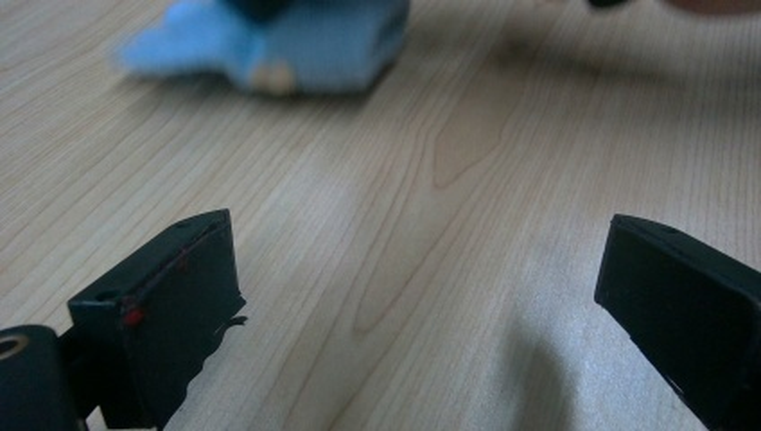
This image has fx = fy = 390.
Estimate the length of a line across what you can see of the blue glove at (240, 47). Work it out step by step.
Actual size ≈ 12.9 cm
Edges: (122, 47), (401, 47)
Apparent size = 401 - 122 = 279 px
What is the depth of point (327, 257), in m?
0.13
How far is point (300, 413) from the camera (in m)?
0.10
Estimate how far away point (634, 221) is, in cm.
8.3
